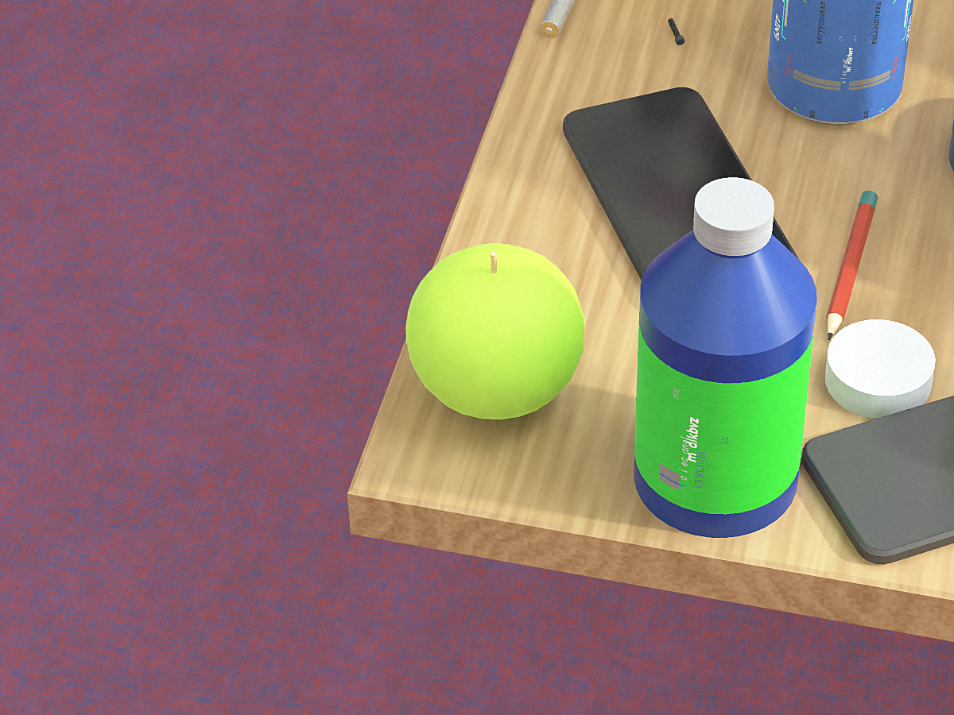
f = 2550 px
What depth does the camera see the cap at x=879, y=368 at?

1098 millimetres.

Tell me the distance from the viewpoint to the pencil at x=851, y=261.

1155 millimetres.

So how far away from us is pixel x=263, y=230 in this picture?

2189 millimetres.

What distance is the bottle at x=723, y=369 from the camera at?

981 millimetres.

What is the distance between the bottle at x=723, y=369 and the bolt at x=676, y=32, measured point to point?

342 millimetres.

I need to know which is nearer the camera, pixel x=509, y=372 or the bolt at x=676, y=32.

Pixel x=509, y=372.

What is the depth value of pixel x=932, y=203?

1192 millimetres.

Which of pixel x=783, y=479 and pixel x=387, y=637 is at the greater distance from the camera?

Pixel x=387, y=637.

